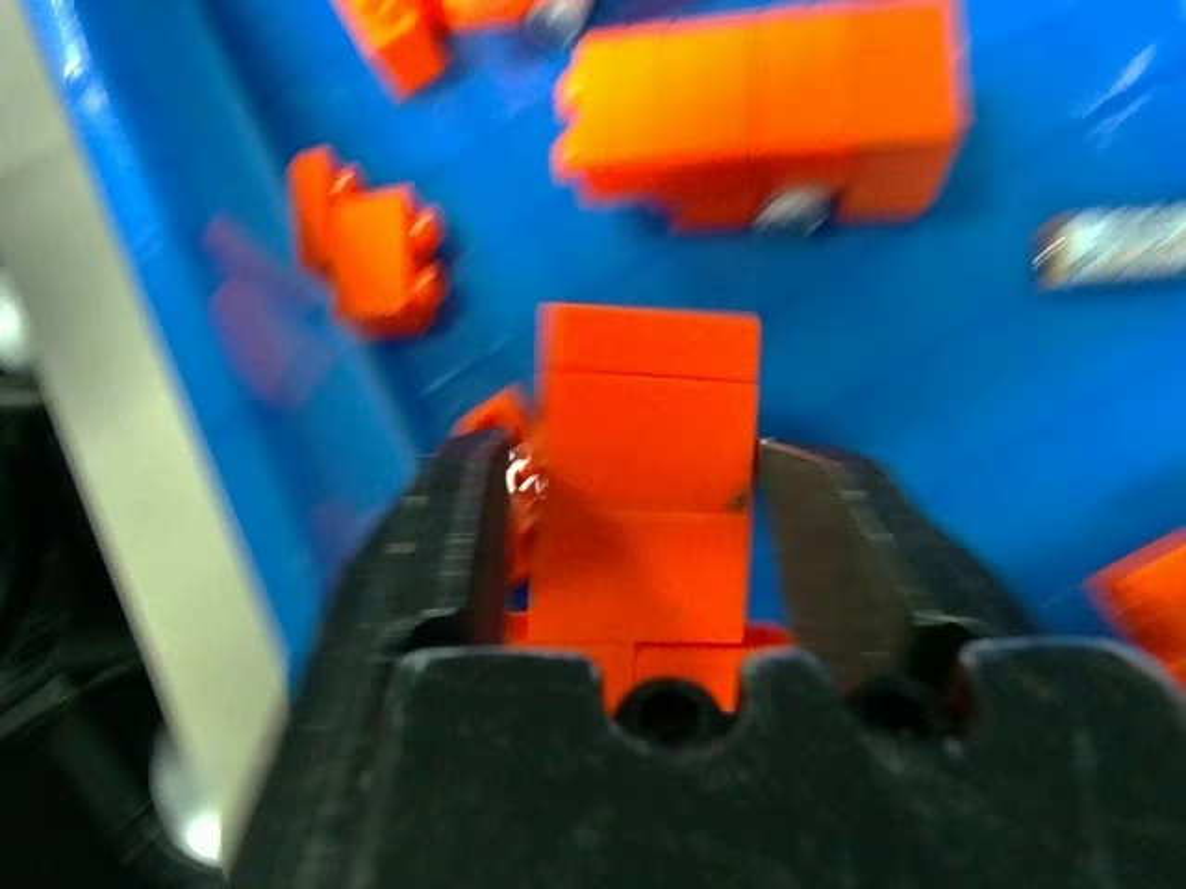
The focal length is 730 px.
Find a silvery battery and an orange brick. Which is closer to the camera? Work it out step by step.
Silvery battery: at (1101, 245), depth ~ 14.2 cm
Orange brick: at (619, 575), depth ~ 10.9 cm
Depths: 10.9 < 14.2
Closer: orange brick
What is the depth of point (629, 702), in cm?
6.0
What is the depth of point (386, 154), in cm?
18.1
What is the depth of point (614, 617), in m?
0.109
